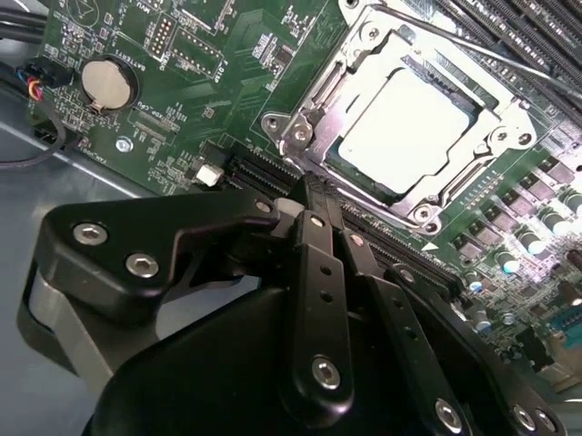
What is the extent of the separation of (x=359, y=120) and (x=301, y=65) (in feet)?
0.105

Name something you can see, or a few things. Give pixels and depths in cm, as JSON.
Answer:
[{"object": "thin silvery cpu cover", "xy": [364, 68], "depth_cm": 13.7}, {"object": "pale silvery cpu", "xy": [409, 127], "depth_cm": 14.6}]

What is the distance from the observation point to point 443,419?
0.064 m

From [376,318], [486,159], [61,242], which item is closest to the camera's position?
[61,242]

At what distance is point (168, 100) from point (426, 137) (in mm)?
110

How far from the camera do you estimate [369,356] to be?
0.081 metres

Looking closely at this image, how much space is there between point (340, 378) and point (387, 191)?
118mm

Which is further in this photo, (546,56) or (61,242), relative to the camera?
(546,56)

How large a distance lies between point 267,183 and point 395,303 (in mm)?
93

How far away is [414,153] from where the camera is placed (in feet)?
0.502

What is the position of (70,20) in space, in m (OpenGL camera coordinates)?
(-0.086, 0.077, -0.140)

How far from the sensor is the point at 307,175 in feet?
0.511

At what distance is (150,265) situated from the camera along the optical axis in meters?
0.071

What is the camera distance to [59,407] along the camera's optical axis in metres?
0.245

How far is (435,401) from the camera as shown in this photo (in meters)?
0.067

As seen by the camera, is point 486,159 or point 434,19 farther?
point 486,159

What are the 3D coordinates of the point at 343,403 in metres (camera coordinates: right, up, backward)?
(0.009, -0.031, -0.060)

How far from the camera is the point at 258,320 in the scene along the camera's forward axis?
0.250ft
